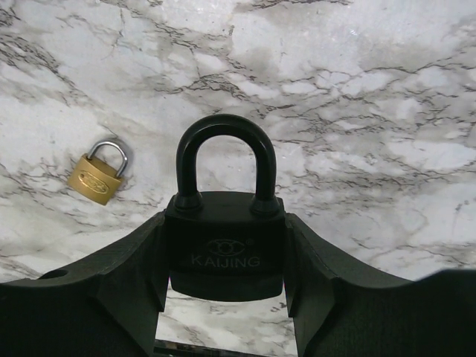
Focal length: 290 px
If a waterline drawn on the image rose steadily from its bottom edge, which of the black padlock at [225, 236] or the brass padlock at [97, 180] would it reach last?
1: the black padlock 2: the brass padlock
2
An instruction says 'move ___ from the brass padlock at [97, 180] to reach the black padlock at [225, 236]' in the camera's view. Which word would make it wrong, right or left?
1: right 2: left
2
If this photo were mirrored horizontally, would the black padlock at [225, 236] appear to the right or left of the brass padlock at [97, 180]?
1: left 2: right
1
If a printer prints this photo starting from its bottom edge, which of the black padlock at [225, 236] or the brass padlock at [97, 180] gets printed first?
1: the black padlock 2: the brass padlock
1
